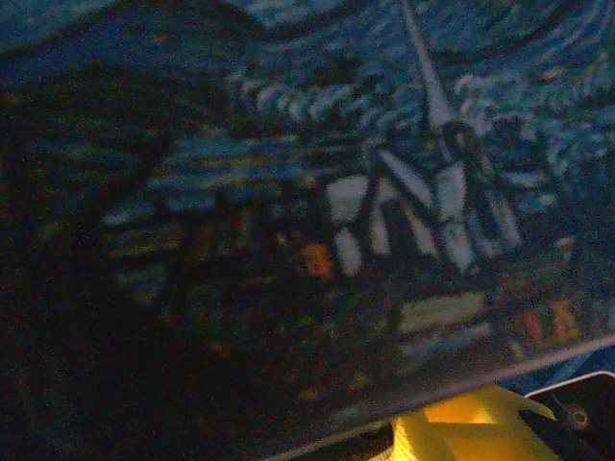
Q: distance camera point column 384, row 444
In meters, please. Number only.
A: 0.058
